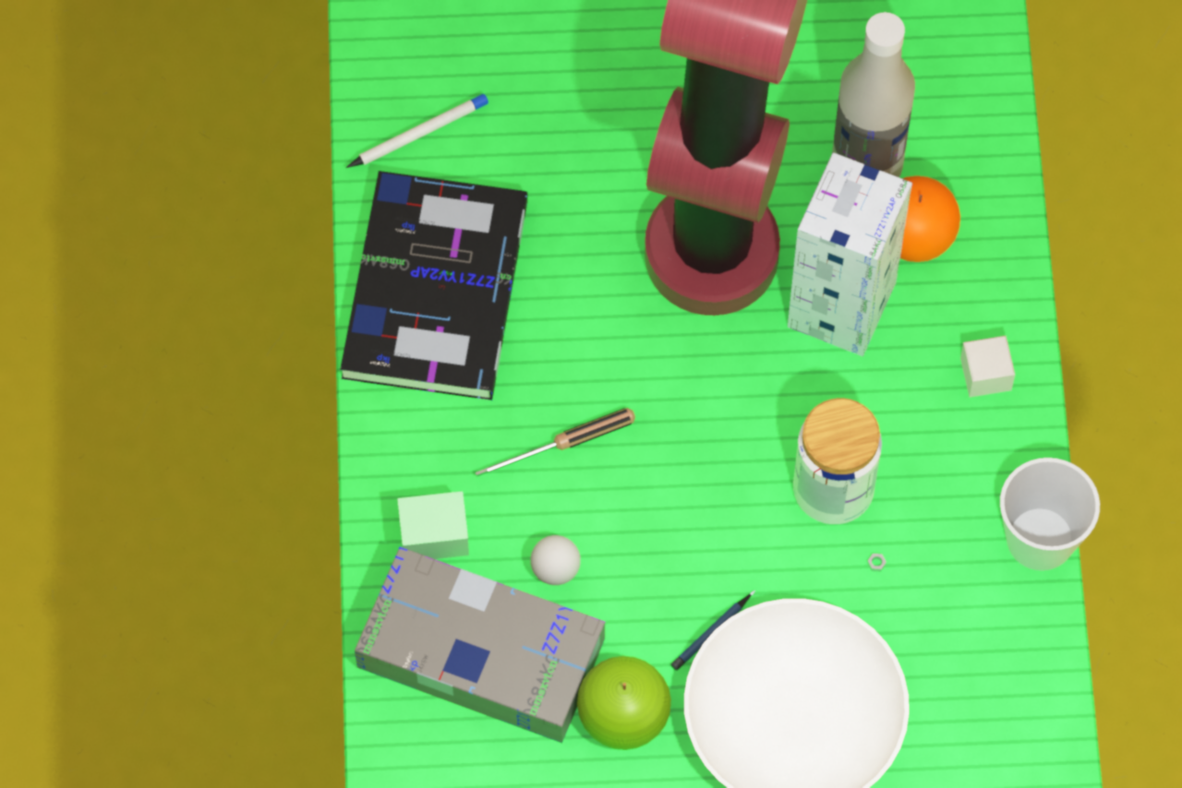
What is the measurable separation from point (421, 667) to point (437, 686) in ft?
0.068

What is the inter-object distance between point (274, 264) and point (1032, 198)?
1.024 meters

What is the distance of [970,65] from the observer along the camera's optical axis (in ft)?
11.477

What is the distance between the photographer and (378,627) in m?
3.254

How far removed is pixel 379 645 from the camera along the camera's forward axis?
3.248m

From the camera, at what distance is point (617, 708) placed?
3.204 m

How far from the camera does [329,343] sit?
4.174 meters

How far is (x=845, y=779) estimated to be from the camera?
10.604 ft

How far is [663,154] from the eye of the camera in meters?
3.221

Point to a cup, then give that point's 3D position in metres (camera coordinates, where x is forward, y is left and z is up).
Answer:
[1047, 512], at (3.333, -0.365, -0.095)

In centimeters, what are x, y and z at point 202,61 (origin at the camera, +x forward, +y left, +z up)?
(430.0, 40.1, 34.4)

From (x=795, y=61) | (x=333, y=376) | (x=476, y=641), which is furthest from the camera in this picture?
(x=333, y=376)

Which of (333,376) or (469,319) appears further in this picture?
(333,376)

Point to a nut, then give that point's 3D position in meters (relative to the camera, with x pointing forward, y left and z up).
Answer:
[878, 557], at (3.318, -0.229, -0.131)

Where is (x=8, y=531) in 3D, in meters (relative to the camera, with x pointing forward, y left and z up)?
(4.093, 0.572, -0.136)

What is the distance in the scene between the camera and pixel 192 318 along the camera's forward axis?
13.729 ft

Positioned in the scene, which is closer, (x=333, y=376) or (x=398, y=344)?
(x=398, y=344)

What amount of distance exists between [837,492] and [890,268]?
19.7cm

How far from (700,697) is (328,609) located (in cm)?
88.5
